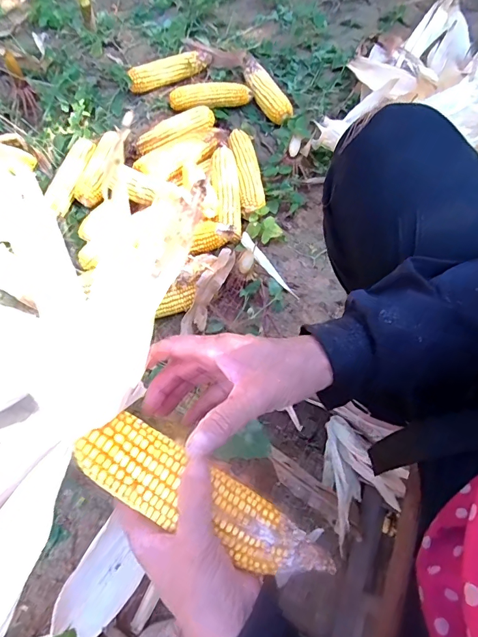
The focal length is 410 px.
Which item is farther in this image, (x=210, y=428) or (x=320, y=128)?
(x=320, y=128)

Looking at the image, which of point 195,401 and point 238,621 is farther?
point 195,401

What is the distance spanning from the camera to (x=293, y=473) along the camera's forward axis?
1.868 ft

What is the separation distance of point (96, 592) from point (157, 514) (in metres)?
0.346

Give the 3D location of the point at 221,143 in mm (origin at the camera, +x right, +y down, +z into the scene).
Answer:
(-36, -347, 807)

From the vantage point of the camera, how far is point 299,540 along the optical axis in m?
0.288

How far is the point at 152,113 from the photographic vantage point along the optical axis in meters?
0.907

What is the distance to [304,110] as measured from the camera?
0.904m

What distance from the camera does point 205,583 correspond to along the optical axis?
0.817 ft

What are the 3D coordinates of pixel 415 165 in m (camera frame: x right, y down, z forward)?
(0.167, -0.144, 0.383)

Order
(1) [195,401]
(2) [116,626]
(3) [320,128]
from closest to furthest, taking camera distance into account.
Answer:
(1) [195,401], (2) [116,626], (3) [320,128]

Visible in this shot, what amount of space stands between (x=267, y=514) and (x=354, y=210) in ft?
0.930

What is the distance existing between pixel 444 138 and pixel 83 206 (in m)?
0.639

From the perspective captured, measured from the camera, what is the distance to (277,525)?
28.7 centimetres

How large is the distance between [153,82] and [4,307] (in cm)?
61.1

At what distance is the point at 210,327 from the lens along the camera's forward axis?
0.677 meters

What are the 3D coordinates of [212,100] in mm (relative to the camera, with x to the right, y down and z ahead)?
(-59, -484, 903)

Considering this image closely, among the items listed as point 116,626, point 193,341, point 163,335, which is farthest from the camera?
point 163,335

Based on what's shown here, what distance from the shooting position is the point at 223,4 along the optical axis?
1064 mm

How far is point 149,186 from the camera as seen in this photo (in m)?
0.730

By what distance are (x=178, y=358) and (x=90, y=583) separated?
15.41 inches

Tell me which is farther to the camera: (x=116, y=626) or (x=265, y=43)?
(x=265, y=43)

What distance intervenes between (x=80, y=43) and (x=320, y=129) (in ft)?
2.165
